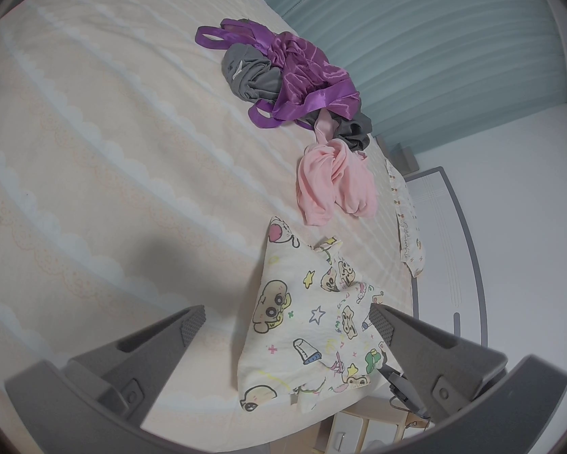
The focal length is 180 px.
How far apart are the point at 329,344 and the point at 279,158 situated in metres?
0.261

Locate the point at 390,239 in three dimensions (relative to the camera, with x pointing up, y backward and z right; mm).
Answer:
(-57, -680, 455)

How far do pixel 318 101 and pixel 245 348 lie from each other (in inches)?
14.95

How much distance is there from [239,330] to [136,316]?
9.1cm

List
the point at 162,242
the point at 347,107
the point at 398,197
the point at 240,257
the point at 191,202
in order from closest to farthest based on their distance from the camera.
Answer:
the point at 162,242 < the point at 191,202 < the point at 240,257 < the point at 347,107 < the point at 398,197

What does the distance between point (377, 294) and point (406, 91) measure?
157.7cm

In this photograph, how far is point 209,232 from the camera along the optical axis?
15.8 centimetres

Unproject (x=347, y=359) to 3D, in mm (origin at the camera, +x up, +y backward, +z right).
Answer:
(-177, -193, 85)

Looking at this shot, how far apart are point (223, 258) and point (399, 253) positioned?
34.84 inches

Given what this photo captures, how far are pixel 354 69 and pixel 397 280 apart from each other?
142.2cm

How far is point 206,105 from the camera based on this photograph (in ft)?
0.590

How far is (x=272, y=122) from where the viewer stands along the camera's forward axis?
0.260 meters

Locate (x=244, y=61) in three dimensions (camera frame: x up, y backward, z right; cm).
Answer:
(24.6, -19.6, -5.9)

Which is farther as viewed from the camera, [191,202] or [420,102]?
[420,102]

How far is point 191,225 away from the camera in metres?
0.146

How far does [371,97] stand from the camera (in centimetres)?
111.5

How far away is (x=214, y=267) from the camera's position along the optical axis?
0.501ft

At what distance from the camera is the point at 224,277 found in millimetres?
157

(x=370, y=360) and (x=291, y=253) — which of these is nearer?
(x=291, y=253)

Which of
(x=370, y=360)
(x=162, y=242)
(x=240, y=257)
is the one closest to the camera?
(x=162, y=242)

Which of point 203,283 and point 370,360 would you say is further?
point 370,360

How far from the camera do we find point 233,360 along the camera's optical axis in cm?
13.8

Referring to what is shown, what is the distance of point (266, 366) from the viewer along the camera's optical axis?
12.5cm
